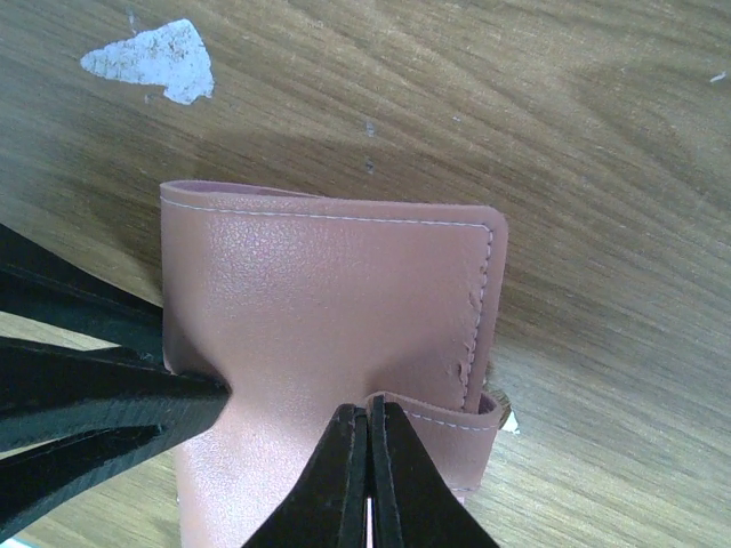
- depth to the spot at pixel column 695, row 38: 9 centimeters
- the spot at pixel column 635, row 126 observed depth: 9 centimeters
- camera depth of the spot at pixel column 286, row 377: 10 centimeters
- line length the spot at pixel column 695, row 38 to the spot at pixel column 635, row 126: 2 centimeters
